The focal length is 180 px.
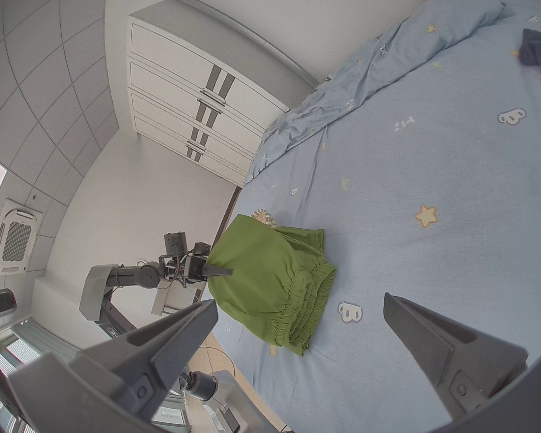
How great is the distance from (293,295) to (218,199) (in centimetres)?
362.5

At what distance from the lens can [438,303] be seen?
0.514 feet

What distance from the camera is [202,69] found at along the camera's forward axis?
3.617 ft

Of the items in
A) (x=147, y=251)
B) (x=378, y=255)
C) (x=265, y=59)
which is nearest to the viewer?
(x=378, y=255)

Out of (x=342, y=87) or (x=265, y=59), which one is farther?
(x=265, y=59)

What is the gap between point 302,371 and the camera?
286 millimetres

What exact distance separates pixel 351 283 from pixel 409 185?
0.205m

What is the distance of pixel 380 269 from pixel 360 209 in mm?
135

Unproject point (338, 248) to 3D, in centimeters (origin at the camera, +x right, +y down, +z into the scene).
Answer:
(13.9, 6.6, 35.6)

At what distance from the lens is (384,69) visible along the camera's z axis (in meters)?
0.394

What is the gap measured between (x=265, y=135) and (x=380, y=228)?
1203mm

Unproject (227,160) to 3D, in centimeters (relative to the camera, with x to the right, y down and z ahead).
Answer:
(-52.9, -66.9, 215.3)

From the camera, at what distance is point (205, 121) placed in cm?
162.7

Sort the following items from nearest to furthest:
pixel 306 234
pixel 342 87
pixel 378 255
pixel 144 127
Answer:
pixel 378 255 → pixel 306 234 → pixel 342 87 → pixel 144 127

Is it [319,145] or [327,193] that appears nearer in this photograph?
[327,193]

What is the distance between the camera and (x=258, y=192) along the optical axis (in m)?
1.014

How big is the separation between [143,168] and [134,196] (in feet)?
1.835

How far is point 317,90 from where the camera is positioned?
942 mm

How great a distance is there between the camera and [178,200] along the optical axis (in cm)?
337.7

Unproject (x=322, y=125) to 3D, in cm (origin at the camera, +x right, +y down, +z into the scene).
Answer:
(20.1, -36.7, 66.2)

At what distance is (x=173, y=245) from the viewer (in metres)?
0.437

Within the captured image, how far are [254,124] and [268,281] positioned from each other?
1480 mm

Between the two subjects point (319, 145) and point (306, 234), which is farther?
point (319, 145)
